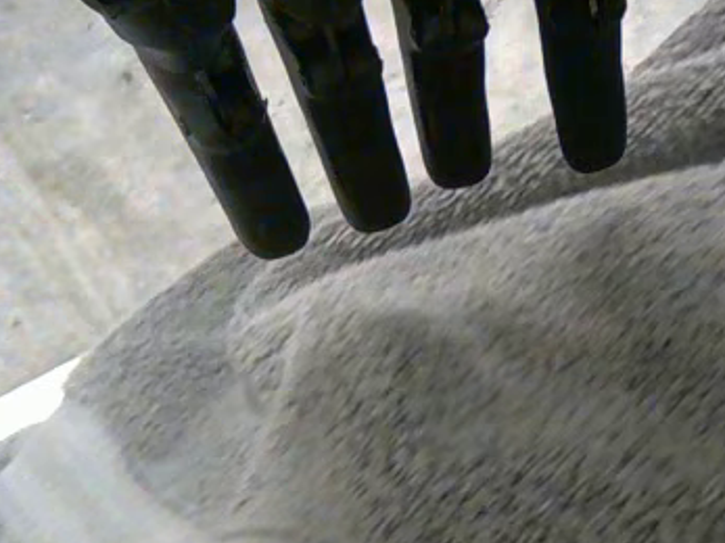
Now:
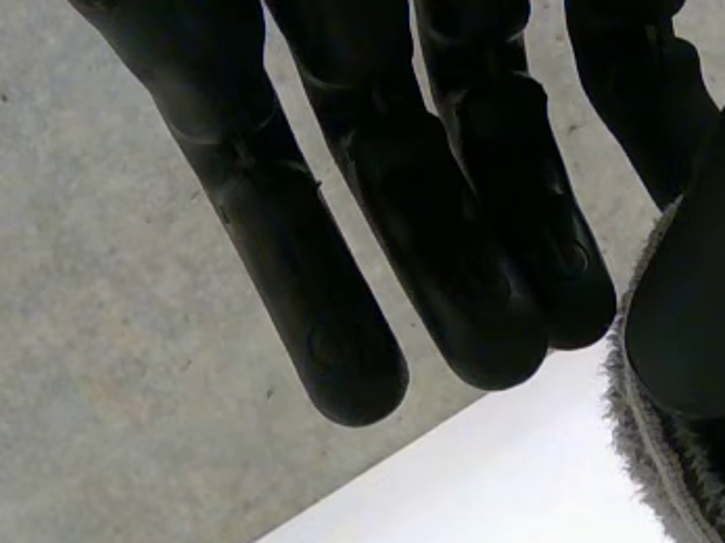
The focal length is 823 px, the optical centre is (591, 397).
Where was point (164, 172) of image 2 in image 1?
out of view
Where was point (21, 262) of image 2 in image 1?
out of view
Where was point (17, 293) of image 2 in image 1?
out of view
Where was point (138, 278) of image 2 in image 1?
out of view
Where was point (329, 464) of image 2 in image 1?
out of view
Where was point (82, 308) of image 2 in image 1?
out of view
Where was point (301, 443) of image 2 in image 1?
out of view
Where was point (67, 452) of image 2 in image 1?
out of view
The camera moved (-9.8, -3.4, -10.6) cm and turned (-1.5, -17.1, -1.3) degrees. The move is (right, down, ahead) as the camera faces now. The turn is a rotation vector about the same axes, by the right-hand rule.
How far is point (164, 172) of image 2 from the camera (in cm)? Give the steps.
Match in image 1: out of view, so can't triangulate
Depth by eye ≈ 61.9 cm
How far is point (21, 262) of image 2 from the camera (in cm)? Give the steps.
Match in image 1: out of view, so can't triangulate
Depth by eye ≈ 59.3 cm
